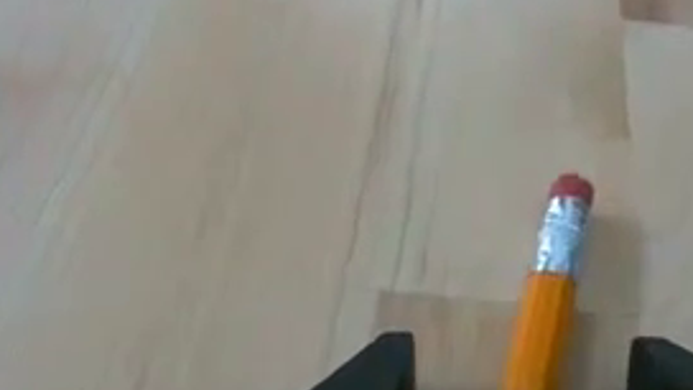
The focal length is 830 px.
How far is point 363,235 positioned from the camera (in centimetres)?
12.7

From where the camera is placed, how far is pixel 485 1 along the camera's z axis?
0.161 metres

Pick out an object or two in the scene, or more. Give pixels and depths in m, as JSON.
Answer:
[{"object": "orange pencil", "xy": [538, 294], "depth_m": 0.112}]

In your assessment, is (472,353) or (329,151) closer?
(472,353)

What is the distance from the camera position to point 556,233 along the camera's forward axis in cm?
11.8

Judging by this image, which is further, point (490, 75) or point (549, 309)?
point (490, 75)

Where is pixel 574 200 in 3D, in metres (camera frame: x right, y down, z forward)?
(0.035, 0.001, 0.123)

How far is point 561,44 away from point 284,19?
52 mm

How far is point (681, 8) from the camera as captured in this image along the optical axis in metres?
0.158

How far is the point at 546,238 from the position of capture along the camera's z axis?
11.9 cm

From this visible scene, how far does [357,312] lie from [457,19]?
0.067 m

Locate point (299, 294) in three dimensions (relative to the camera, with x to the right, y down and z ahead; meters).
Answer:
(-0.006, 0.014, 0.121)

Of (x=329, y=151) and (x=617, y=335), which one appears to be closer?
(x=617, y=335)

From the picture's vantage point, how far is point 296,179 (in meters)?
0.135

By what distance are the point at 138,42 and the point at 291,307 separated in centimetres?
6.3

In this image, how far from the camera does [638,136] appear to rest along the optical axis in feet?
0.451

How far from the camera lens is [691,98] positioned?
0.468ft

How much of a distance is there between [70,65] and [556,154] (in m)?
0.086
